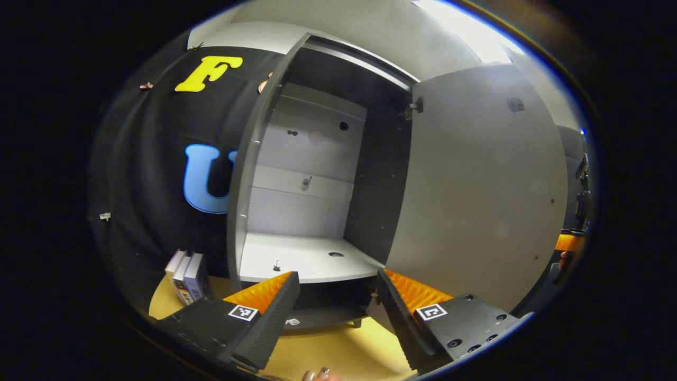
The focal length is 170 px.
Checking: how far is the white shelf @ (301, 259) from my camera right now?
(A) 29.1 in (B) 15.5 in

B

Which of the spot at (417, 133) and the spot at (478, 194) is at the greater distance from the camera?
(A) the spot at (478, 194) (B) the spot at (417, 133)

B

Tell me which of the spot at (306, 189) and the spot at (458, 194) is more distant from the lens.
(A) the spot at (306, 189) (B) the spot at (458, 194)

A

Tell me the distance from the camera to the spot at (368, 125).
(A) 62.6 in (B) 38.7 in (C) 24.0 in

C

